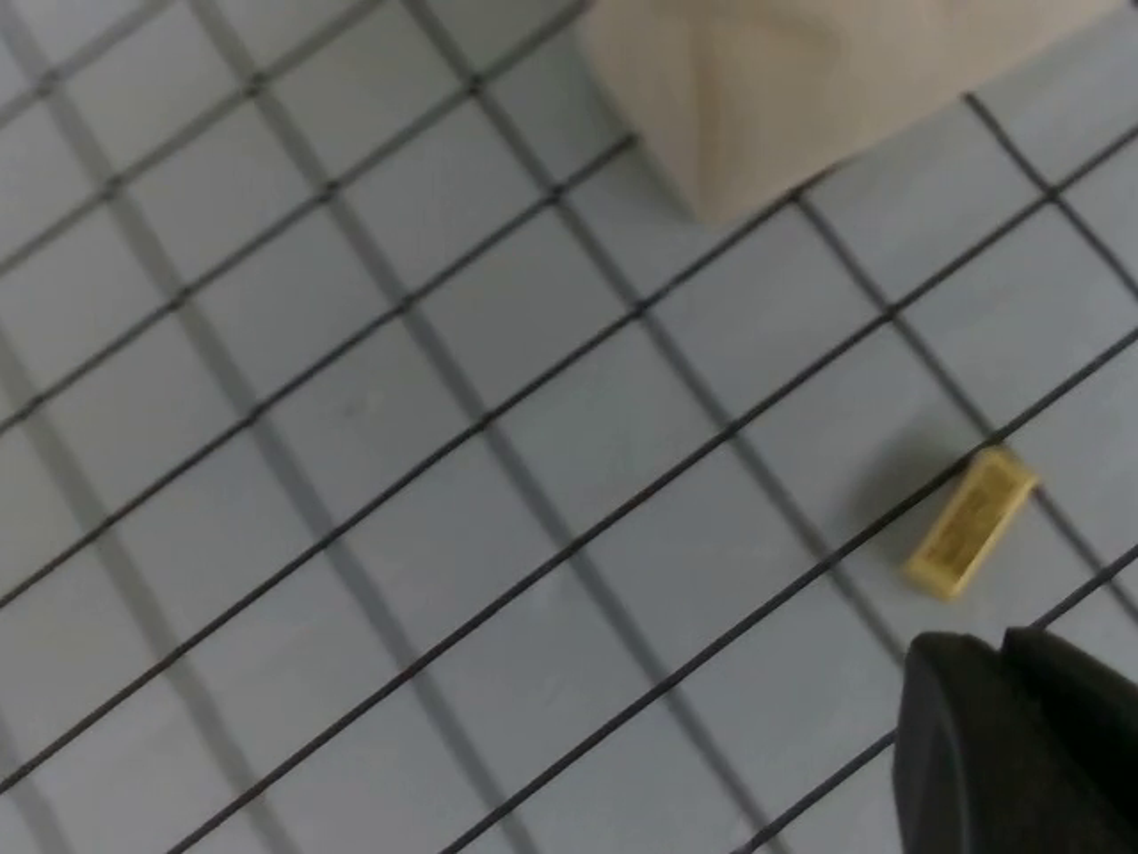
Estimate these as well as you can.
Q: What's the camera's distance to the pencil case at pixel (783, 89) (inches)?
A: Roughly 10.0 in from the viewpoint.
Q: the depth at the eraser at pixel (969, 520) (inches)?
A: Somewhere near 10.1 in.
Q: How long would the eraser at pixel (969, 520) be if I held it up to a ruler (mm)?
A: Looks like 39 mm.
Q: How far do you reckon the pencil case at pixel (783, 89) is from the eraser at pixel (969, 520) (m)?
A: My estimate is 0.111 m.
